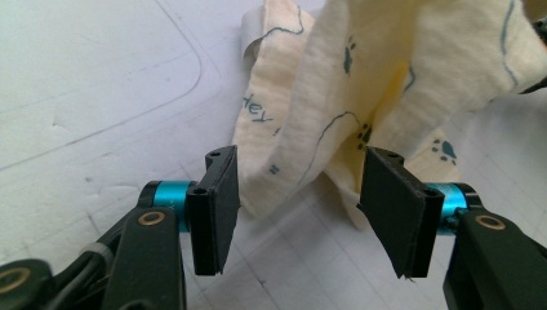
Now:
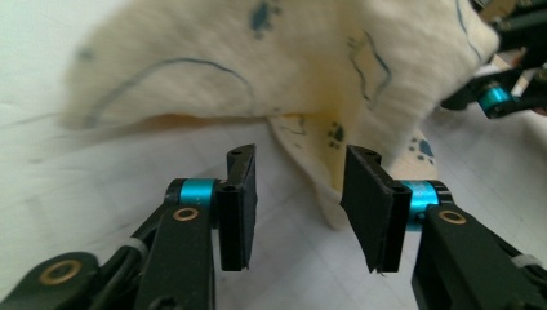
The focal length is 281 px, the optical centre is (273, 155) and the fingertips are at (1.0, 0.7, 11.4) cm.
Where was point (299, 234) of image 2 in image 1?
[329, 236]
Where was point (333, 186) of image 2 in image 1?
[355, 189]
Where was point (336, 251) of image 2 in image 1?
[363, 251]
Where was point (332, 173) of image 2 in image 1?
[355, 176]
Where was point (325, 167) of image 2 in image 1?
[348, 170]
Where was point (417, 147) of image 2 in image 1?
[440, 148]
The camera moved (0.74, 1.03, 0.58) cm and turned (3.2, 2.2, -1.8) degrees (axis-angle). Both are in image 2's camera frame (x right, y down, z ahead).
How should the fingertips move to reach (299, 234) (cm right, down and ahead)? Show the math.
Same point in image 1: (329, 236)
Lens distortion: small
With the camera's turn undone = (329, 236) rotated by (-3.2, -2.2, 1.8) degrees = (316, 254)
Parallax in y = 254 - 234 = 20 px
Pixels from centre = 254 - 155 = 99 px
Depth = (focal length · move down - pixels from centre · move ahead) / parallax = (281 · 1.03 - 99 · 0.58) / 20 = (289.43 - 57.42) / 20 = 232.01 / 20 = 11.6 cm
Right of the camera = (x - centre x) · depth / focal length = (299 - 273) · 11.6 / 281 = 1.1 cm
Down from the camera = (y - centre y) · depth / focal length = (234 - 155) · 11.6 / 281 = 3.3 cm
From the fingertips = (right, down, depth) - fingertips = (1.1, 3.3, 11.6) - (1.0, 0.7, 11.4) = (0.1, 2.6, 0.2) cm
Would the fingertips close on that exact spot? no
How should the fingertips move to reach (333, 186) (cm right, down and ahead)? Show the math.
Same point in image 1: (355, 189)
Lens distortion: small
With the camera's turn undone = (355, 189) rotated by (-3.2, -2.2, 1.8) degrees = (343, 207)
Parallax in y = 207 - 186 = 21 px
Pixels from centre = 207 - 155 = 52 px
Depth = (focal length · move down - pixels from centre · move ahead) / parallax = (281 · 1.03 - 52 · 0.58) / 21 = (289.43 - 30.16) / 21 = 259.27 / 21 = 12.3 cm
Right of the camera = (x - centre x) · depth / focal length = (333 - 273) · 12.3 / 281 = 2.6 cm
Down from the camera = (y - centre y) · depth / focal length = (186 - 155) · 12.3 / 281 = 1.4 cm
From the fingertips = (right, down, depth) - fingertips = (2.6, 1.4, 12.3) - (1.0, 0.7, 11.4) = (1.6, 0.7, 0.9) cm
Would the fingertips close on that exact spot? maybe
